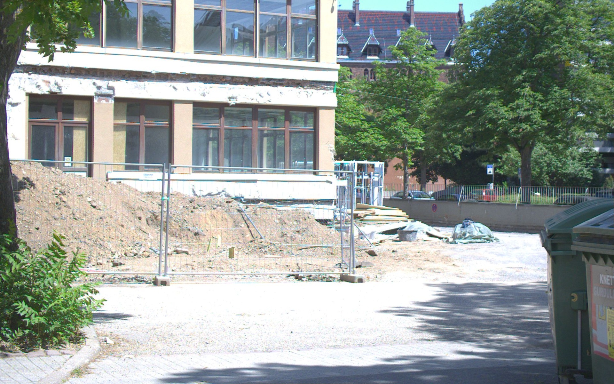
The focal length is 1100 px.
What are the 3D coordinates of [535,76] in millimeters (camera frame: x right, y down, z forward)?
(10463, -5051, 49705)

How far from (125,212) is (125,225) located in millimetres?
1389

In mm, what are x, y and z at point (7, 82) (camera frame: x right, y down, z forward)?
(-2623, -924, 9656)

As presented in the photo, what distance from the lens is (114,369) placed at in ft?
29.1

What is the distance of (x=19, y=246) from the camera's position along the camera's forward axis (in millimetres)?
10414

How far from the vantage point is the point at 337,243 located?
1129 inches

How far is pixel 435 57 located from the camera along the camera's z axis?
201ft

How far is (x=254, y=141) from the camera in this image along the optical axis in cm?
4849

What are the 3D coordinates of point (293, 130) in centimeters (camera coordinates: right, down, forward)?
(-43, -216, 4097)

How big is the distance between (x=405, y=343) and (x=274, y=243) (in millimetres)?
15985

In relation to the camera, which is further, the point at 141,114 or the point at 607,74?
the point at 607,74

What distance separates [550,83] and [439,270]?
1224 inches

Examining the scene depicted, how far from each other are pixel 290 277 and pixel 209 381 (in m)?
11.3

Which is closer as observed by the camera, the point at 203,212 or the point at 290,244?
the point at 290,244

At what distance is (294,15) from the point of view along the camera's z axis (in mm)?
40980

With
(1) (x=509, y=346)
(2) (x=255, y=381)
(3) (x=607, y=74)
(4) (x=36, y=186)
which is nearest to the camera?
(2) (x=255, y=381)

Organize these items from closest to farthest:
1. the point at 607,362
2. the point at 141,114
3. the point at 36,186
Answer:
the point at 607,362
the point at 36,186
the point at 141,114

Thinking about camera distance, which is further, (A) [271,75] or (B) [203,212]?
(A) [271,75]

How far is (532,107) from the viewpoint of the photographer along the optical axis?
157ft

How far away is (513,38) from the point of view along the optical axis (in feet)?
176

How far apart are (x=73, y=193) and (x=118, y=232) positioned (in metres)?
1.40

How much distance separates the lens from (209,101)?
1555 inches

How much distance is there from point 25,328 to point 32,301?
0.82ft
